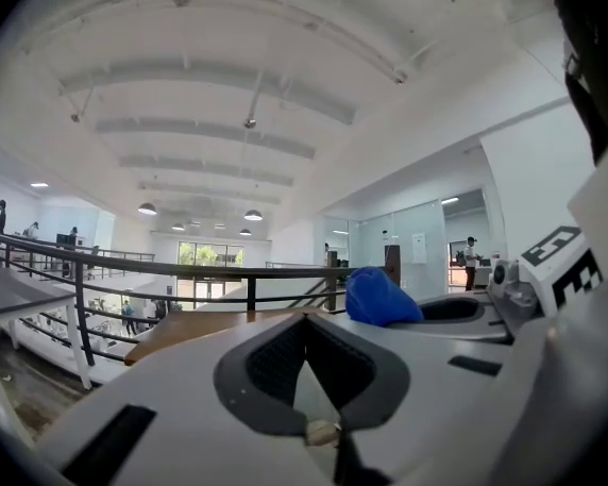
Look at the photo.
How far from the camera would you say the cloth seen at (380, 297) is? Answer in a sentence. It's 0.13 m away.
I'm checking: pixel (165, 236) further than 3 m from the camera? Yes
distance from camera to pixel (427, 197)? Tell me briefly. About 2.79 m from the camera.
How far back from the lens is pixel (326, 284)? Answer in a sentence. Pixel (326, 284) sits about 3.02 m away.
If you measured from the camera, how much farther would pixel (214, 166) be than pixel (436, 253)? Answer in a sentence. I'd say 0.93 m.
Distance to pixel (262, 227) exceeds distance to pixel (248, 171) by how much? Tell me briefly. Around 1.47 m deeper.
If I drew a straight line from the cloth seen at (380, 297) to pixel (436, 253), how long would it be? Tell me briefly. About 3.68 m apart.
